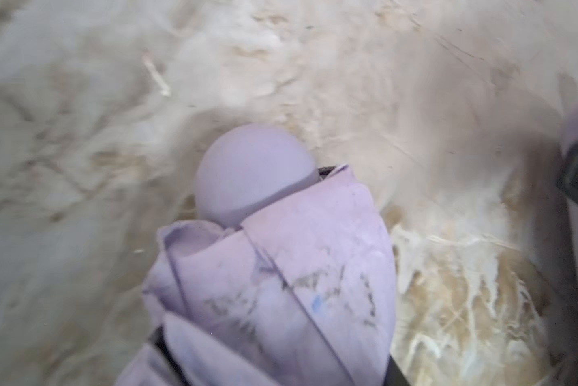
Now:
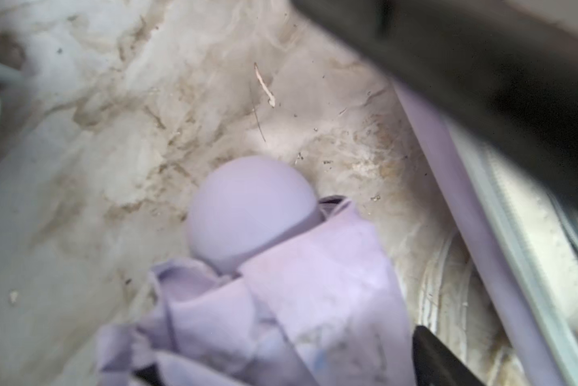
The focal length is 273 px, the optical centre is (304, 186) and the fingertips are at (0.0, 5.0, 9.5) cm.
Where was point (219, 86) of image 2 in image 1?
[100, 74]
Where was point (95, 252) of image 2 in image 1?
out of view
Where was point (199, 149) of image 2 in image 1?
[75, 143]
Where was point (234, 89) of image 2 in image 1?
[119, 77]
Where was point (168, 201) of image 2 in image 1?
[35, 200]
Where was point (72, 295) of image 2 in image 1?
out of view
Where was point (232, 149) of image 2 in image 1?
[116, 143]
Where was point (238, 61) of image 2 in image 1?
[123, 47]
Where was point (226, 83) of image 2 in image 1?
[109, 71]
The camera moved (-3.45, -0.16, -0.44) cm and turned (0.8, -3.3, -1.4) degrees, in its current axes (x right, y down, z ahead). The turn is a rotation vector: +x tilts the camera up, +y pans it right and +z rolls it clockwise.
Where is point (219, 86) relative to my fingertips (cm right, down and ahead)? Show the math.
In image 1: (100, 74)
Lens distortion: small
Without the rotation = (100, 74) rotated by (-0.8, 3.3, 1.4) degrees = (127, 78)
Disparity in x = 127 − 219 = -92 px
Pixels from centre = 127 − 304 = -177 px
Depth = (focal length × move right − pixels from centre × move ahead) / disparity = (273 × (-3.45) − (-177) × (-0.44)) / (-92) = (-941.85 − 77.88) / (-92) = -1019.73 / (-92) = 11.1 cm
Right of the camera ≈ -3.5 cm
Down from the camera ≈ -3.8 cm
From the fingertips = (right, down, depth) − fingertips = (-3.5, -3.8, 11.1) − (0.0, 5.0, 9.5) = (-3.5, -8.8, 1.6) cm
If I closed now, would that point be between the fingertips? no
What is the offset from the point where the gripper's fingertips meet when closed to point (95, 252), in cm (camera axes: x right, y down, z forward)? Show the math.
In image 1: out of view, so can't triangulate
Depth ≈ 9.2 cm
Right of the camera = (x − centre x) × depth / focal length = (95 − 304) × 9.2 / 273 = -7.0 cm
Down from the camera = (y − centre y) × depth / focal length = (252 − 186) × 9.2 / 273 = 2.2 cm
From the fingertips = (right, down, depth) − fingertips = (-7.0, 2.2, 9.2) − (0.0, 5.0, 9.5) = (-7.0, -2.8, -0.3) cm
If I closed now, would that point be between the fingertips? no
